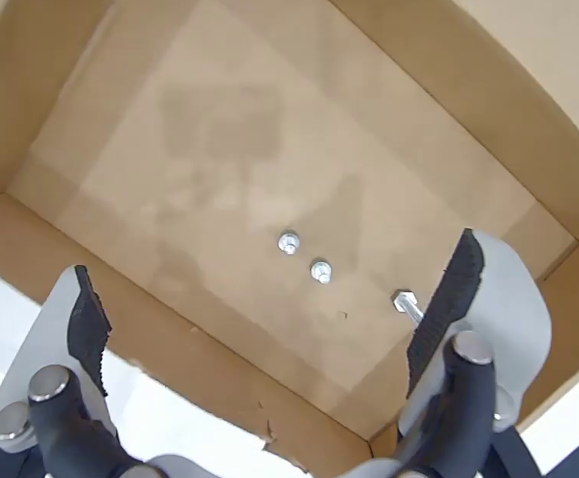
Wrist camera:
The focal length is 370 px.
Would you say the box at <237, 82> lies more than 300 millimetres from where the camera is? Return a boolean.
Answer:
False
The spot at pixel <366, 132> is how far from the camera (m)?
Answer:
0.216 metres
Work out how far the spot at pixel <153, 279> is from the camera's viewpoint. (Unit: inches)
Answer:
9.3 inches
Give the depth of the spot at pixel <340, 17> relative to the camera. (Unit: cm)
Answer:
19.9 centimetres
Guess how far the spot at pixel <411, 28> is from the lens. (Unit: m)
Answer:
0.171 metres
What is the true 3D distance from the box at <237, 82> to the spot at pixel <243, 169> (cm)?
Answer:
4.8 centimetres
